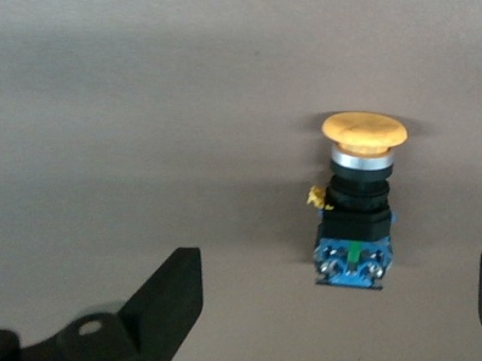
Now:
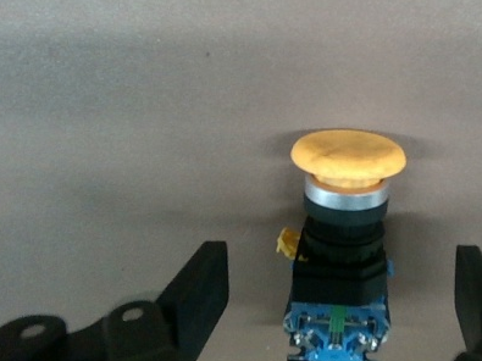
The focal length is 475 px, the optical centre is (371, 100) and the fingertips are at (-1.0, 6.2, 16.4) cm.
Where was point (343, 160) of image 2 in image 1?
[362, 133]
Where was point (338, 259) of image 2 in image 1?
[355, 207]
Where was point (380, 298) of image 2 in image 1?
[385, 236]
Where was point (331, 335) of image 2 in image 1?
[349, 264]
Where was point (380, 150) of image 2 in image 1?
[388, 127]
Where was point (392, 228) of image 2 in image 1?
[395, 187]
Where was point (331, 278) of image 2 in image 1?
[349, 221]
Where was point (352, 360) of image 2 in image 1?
[363, 283]
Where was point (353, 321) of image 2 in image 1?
[365, 253]
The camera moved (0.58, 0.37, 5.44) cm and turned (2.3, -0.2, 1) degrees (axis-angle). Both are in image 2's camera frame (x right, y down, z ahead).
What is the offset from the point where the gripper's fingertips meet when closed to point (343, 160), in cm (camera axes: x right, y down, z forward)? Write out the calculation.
Same point in image 1: (362, 133)
Lens distortion: small
Corrected for the turn = (362, 133) rotated by (-2.3, 0.2, -1) degrees = (364, 152)
Disparity in x = 364 - 343 = 21 px
Pixels from centre = 364 - 371 = -7 px
Depth = (focal length × move right - pixels from centre × move ahead) / disparity = (475 × 0.58 - (-7) × 5.44) / 21 = (275.5 - (-38.08)) / 21 = 313.58 / 21 = 14.9 cm
Right of the camera = (x - centre x) × depth / focal length = (343 - 371) × 14.9 / 475 = -0.9 cm
Down from the camera = (y - centre y) × depth / focal length = (160 - 100) × 14.9 / 475 = 1.9 cm
From the fingertips = (right, down, depth) - fingertips = (-0.9, 1.9, 14.9) - (-1.0, 6.2, 16.4) = (0.1, -4.3, -1.5) cm
Between the fingers? no
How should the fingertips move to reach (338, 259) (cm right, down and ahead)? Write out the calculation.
Same point in image 1: (355, 207)
Lens distortion: small
Corrected for the turn = (355, 207) rotated by (-2.3, 0.2, -1) degrees = (359, 227)
Disparity in y = 227 - 259 = -32 px
Pixels from centre = 227 - 100 = 127 px
Depth = (focal length × move down - pixels from centre × move ahead) / disparity = (475 × 0.37 - 127 × 5.44) / (-32) = (175.75 - 690.88) / (-32) = -515.13 / (-32) = 16.1 cm
Right of the camera = (x - centre x) × depth / focal length = (338 - 371) × 16.1 / 475 = -1.1 cm
Down from the camera = (y - centre y) × depth / focal length = (259 - 100) × 16.1 / 475 = 5.4 cm
From the fingertips = (right, down, depth) - fingertips = (-1.1, 5.4, 16.1) - (-1.0, 6.2, 16.4) = (-0.1, -0.8, -0.3) cm
Between the fingers? yes
